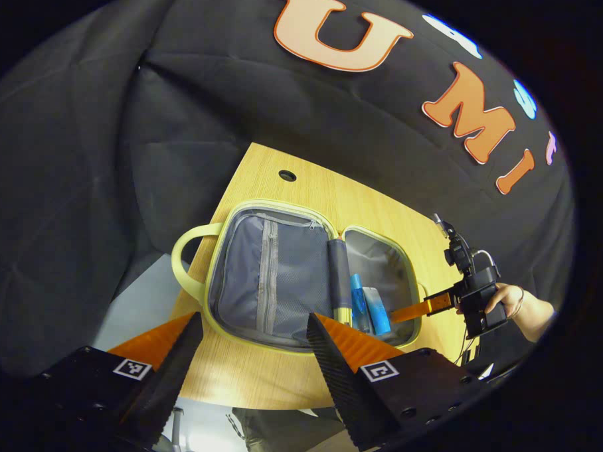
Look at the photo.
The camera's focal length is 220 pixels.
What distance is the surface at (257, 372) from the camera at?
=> 25.4 centimeters
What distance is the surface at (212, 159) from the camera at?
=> 70.3 centimeters
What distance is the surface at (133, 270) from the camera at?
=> 89.2 centimeters
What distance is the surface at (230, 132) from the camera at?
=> 64.7 centimeters
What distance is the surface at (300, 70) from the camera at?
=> 43.1 centimeters
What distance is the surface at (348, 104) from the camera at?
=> 51.8 centimeters
